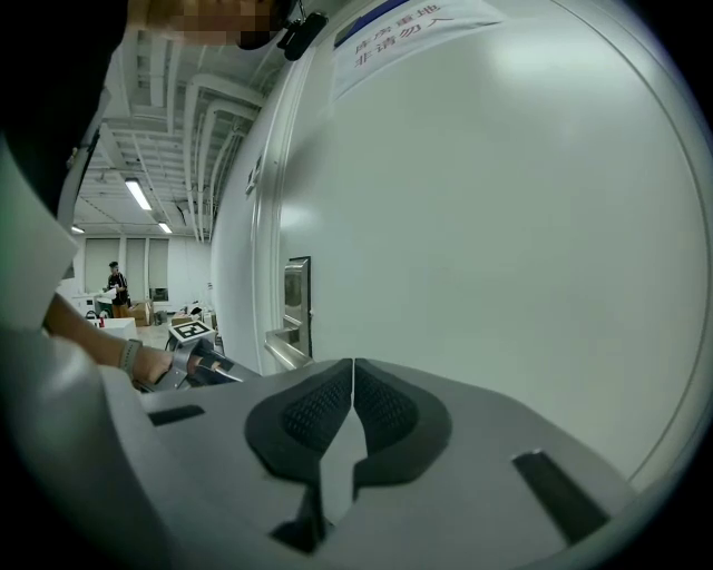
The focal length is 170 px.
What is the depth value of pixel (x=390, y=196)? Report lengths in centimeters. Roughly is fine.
Approximately 15 cm
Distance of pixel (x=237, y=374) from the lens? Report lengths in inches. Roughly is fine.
Approximately 7 in
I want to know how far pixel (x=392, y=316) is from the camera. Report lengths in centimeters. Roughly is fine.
Approximately 15 cm
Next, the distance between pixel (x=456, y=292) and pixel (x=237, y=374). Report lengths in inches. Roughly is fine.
Approximately 11 in
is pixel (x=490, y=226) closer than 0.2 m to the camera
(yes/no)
Yes
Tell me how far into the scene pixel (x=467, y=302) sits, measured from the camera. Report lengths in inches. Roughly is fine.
Approximately 4 in
